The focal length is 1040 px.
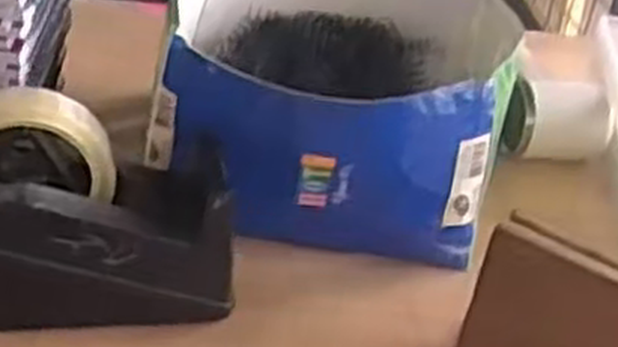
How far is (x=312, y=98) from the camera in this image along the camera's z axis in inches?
23.54

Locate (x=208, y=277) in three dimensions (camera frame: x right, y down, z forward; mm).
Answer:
(-59, 61, 608)

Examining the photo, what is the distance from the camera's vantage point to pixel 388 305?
684 millimetres

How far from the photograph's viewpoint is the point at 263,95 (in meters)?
0.611

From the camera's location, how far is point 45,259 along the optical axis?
571mm

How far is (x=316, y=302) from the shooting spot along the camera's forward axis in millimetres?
675

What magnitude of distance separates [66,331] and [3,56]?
166 millimetres

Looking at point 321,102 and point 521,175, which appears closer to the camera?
point 321,102

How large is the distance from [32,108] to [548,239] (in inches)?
11.31

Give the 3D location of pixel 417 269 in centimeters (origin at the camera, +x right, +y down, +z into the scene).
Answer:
(7.3, 6.5, 70.8)

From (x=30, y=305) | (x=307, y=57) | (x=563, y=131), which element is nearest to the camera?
(x=30, y=305)

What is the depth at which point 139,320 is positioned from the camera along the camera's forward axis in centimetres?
61.3

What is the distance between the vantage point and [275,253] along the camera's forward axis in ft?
2.307

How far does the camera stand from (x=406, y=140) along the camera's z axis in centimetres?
62.7

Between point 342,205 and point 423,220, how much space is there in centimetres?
5.8

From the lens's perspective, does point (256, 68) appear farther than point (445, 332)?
Yes

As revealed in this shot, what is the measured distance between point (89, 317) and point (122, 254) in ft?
0.171

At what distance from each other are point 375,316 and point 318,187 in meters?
0.095

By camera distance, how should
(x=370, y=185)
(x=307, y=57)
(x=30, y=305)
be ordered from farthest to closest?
(x=307, y=57) > (x=370, y=185) > (x=30, y=305)

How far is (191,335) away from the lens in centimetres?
62.9

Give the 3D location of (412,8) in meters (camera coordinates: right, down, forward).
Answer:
(0.080, -0.128, 0.812)

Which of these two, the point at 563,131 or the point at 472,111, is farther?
the point at 563,131

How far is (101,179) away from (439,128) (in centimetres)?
20.3
